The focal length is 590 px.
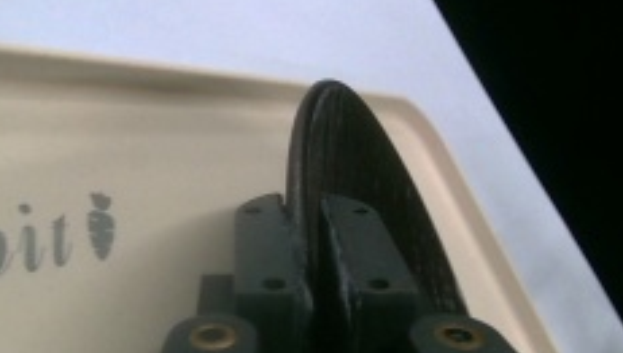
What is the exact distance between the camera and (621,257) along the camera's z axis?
4.232 ft

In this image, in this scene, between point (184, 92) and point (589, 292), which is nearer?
point (184, 92)

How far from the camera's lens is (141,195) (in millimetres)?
171

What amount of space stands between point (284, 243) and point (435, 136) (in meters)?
0.28

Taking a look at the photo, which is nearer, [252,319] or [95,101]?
[252,319]

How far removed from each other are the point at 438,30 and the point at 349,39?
0.20m

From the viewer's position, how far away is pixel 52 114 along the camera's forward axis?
15.8cm

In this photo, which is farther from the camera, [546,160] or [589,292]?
[546,160]

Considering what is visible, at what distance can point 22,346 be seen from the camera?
0.12m

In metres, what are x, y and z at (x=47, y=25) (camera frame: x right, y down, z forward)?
(-0.084, -0.048, 0.179)

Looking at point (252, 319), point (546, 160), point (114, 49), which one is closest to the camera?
point (252, 319)

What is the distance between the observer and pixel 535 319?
0.34 m

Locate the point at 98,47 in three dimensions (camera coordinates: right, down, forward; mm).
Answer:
(-72, -44, 193)

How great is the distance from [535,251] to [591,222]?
95.5cm

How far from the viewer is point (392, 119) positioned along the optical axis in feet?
1.16

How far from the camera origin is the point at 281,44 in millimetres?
299

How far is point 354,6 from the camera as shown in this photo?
0.41 meters

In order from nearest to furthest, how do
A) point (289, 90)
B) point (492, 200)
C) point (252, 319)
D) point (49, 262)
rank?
point (252, 319), point (49, 262), point (289, 90), point (492, 200)

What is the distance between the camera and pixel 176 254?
17.1 centimetres

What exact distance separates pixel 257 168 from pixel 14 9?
99 mm

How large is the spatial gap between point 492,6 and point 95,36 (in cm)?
125.3

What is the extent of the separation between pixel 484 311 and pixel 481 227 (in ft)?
0.18

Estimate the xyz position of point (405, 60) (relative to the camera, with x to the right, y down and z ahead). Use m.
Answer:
(0.067, -0.084, 0.440)
